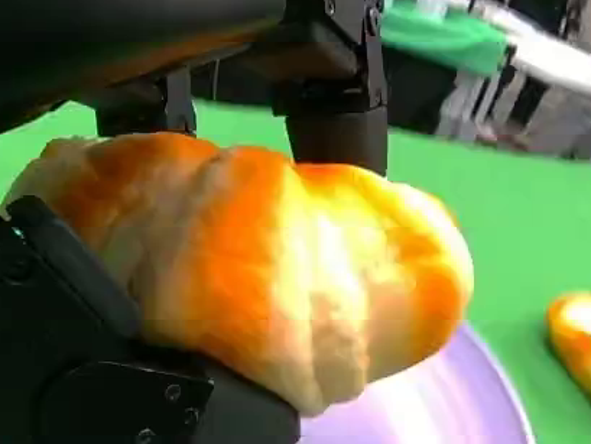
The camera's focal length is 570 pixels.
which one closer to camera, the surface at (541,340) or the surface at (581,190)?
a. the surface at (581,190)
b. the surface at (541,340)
b
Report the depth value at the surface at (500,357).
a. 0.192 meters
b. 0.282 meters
b
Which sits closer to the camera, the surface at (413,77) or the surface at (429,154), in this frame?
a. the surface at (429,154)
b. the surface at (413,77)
a
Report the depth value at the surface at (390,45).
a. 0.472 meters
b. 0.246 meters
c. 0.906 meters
c
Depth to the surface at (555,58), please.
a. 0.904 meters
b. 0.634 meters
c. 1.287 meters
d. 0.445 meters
c
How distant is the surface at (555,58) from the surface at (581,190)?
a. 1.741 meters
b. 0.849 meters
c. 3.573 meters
b
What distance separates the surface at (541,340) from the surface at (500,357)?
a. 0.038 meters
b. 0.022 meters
a
